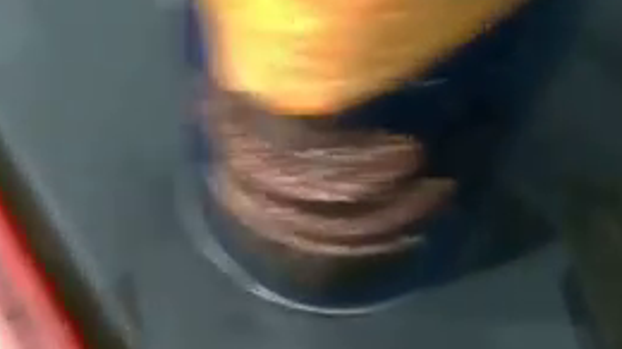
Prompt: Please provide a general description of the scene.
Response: The photo is a blurry close-up of a dark blue object with a bright orange-yellow area and brownish-pink bands, set against a grey background. A curved, pale edge runs along the bottom of the object. A strip of red is visible at the lower left.

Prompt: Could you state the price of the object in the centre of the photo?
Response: The photo does not show its price.

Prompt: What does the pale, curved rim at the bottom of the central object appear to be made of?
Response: It appears to be made of a shiny material, possibly metal or glossy plastic, although the blur makes this uncertain.

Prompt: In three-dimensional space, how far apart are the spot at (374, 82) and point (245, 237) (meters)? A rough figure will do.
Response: 0.06

